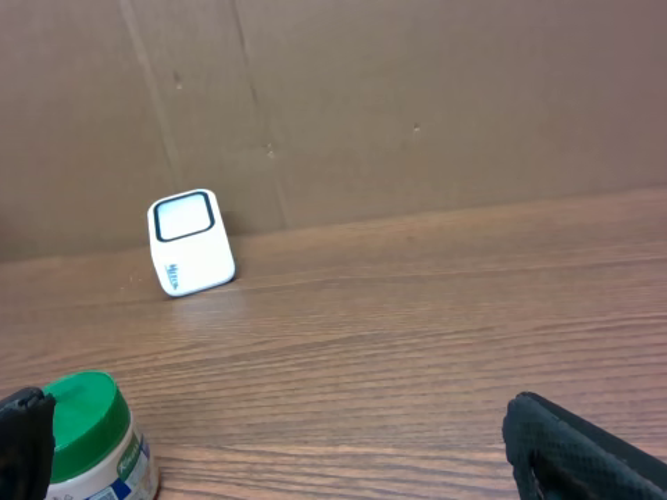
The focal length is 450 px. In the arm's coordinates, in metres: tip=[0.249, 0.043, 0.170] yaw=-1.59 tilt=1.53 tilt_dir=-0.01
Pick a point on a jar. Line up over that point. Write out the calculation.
Jar: at (104, 470)
Where the gripper would land: below the image
Gap right in the image ≈ -0.136 m
Gap up in the image ≈ 0.100 m
Image right, in the arm's axes = (cos(yaw), sin(yaw)) = (cos(-1.59), sin(-1.59)) = (-0.019, -1.000)
Image up, in the arm's axes = (-sin(yaw), cos(yaw)) = (1.000, -0.019)
Move = gap right * image right + gap up * image up = -0.136 * (-0.019, -1.000) + 0.100 * (1.000, -0.019) = (0.103, 0.134) m
Goal = tip + move = (0.249, 0.043) + (0.103, 0.134) = (0.352, 0.177) m
Length of the move = sqrt(0.103^2 + 0.134^2) = 0.169 m
Lined up to begin with (within 0.02 m)? 0.169 >= 0.02, so no
